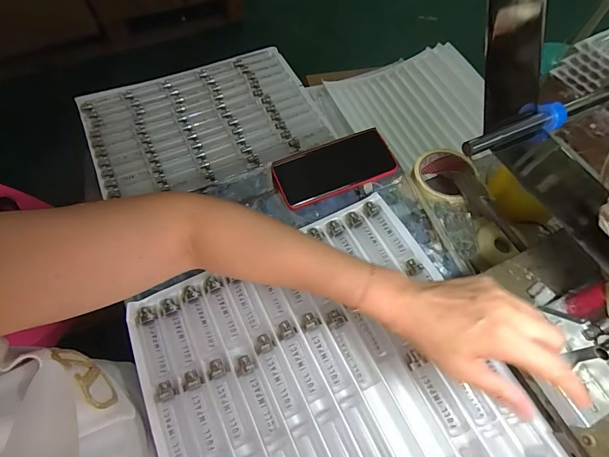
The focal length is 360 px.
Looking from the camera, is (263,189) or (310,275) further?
(263,189)

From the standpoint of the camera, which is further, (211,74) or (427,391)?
(211,74)

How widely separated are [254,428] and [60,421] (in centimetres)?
17.5

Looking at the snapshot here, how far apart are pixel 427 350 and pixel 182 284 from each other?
28.3 centimetres

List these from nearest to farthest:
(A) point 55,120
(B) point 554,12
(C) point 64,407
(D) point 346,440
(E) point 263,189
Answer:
(C) point 64,407 < (D) point 346,440 < (E) point 263,189 < (B) point 554,12 < (A) point 55,120

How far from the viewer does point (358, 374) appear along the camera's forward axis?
370 millimetres

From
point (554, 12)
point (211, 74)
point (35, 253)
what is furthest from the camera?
point (554, 12)

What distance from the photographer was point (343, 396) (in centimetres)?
37.1

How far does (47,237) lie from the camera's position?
22.0cm

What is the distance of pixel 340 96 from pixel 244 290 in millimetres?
716

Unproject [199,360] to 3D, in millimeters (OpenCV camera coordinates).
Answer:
(-111, 139, 382)

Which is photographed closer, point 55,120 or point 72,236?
point 72,236

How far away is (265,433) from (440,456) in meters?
0.169

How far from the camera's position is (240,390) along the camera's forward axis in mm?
364

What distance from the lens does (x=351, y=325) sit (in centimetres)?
38.9

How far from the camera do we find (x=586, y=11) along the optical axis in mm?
1334

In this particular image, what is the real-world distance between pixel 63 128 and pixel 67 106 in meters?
0.111

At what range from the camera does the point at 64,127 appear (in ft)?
5.520

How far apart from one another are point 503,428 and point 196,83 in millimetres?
828

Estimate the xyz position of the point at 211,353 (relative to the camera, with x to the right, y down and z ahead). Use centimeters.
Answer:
(-10.0, 13.3, 38.6)

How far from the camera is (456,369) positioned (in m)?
0.259

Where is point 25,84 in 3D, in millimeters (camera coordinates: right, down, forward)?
(-1182, -607, 1529)

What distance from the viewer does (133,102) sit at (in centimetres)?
78.4
